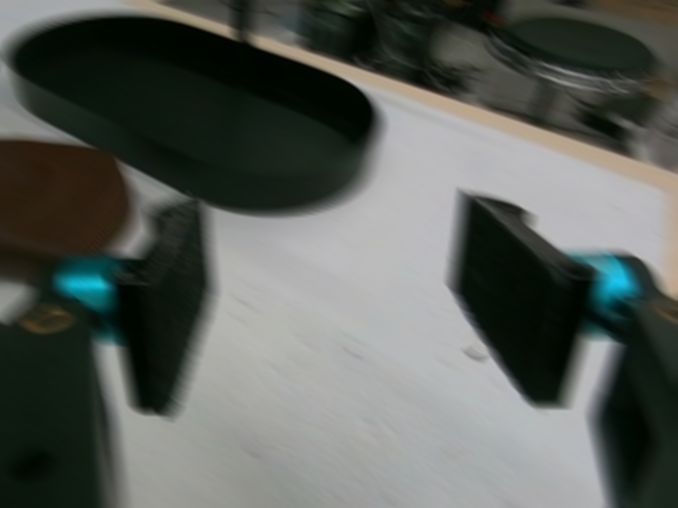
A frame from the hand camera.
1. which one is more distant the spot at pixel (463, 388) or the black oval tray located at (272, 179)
The black oval tray located at (272, 179)
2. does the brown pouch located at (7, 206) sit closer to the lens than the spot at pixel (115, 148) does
Yes
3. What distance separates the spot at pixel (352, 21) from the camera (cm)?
Roughly 155 cm
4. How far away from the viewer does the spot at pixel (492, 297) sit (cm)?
Roughly 10 cm
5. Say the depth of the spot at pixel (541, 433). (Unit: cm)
Roughly 20 cm
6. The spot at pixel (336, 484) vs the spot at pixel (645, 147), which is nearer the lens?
The spot at pixel (336, 484)
